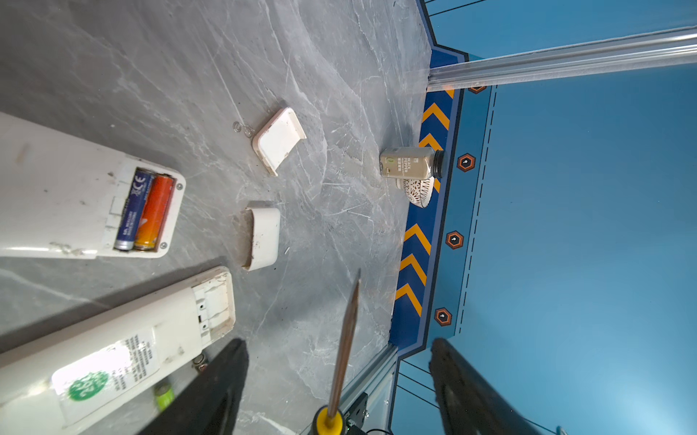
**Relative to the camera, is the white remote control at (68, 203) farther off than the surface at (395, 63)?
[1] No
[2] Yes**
1

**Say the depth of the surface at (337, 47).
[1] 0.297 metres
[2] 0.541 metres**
1

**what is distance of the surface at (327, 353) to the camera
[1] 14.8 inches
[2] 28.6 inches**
1

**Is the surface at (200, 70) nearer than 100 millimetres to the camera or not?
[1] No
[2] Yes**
1

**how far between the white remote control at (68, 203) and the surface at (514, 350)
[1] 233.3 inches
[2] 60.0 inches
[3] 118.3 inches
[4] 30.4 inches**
4

